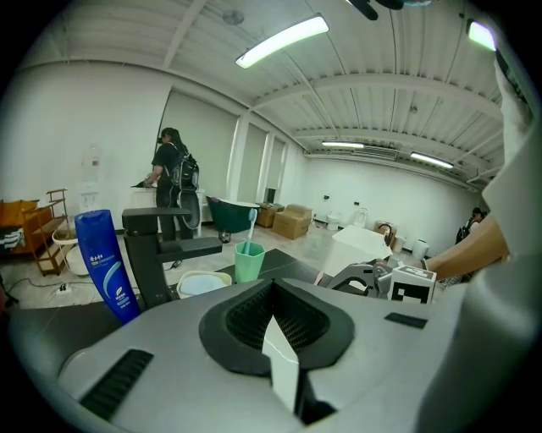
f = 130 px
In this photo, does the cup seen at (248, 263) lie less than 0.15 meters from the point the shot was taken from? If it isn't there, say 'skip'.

No

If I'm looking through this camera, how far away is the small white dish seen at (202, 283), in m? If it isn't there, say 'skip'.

0.22 meters

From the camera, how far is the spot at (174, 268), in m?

1.13 meters

